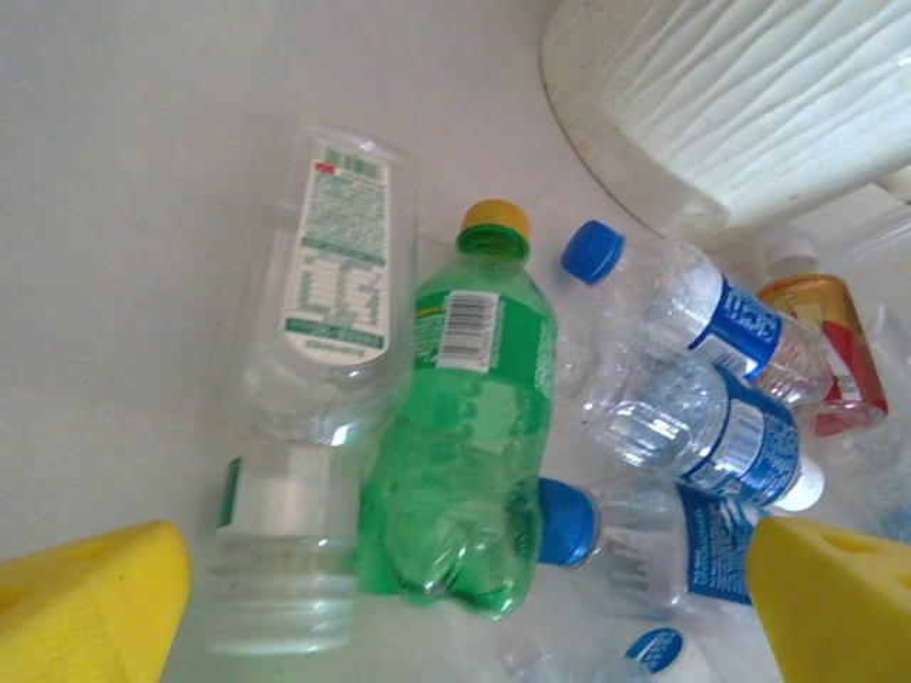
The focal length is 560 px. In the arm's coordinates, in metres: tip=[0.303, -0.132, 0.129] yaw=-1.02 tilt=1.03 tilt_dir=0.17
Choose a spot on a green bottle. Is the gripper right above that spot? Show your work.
Green bottle: pixel (470, 443)
Spot straight below the gripper: (326, 576)
Error right in the image ≈ 0.038 m
Error up in the image ≈ 0.039 m
Image right, in the arm's axes = (cos(yaw), sin(yaw)) = (cos(-1.02), sin(-1.02)) = (0.523, -0.852)
Image up, in the arm's axes = (-sin(yaw), cos(yaw)) = (0.852, 0.523)
Move = error right · image right + error up · image up = 0.038 · (0.523, -0.852) + 0.039 · (0.852, 0.523) = (0.053, -0.012) m
New position = tip + move = (0.303, -0.132) + (0.053, -0.012) = (0.356, -0.144) m
Distance to move = √(0.053² + (-0.012)²) = 0.054 m
Lined up (within 0.02 m)? 0.054 ≥ 0.02, so no
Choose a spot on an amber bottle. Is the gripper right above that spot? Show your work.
Amber bottle: pixel (819, 335)
Spot straight below the gripper: (326, 576)
Error right in the image ≈ 0.270 m
Error up in the image ≈ 0.134 m
Image right, in the arm's axes = (cos(yaw), sin(yaw)) = (cos(-1.02), sin(-1.02)) = (0.523, -0.852)
Image up, in the arm's axes = (-sin(yaw), cos(yaw)) = (0.852, 0.523)
Move = error right · image right + error up · image up = 0.270 · (0.523, -0.852) + 0.134 · (0.852, 0.523) = (0.255, -0.160) m
New position = tip + move = (0.303, -0.132) + (0.255, -0.160) = (0.558, -0.292) m
Distance to move = √(0.255² + (-0.160)²) = 0.301 m
Lined up (within 0.02 m)? 0.301 ≥ 0.02, so no
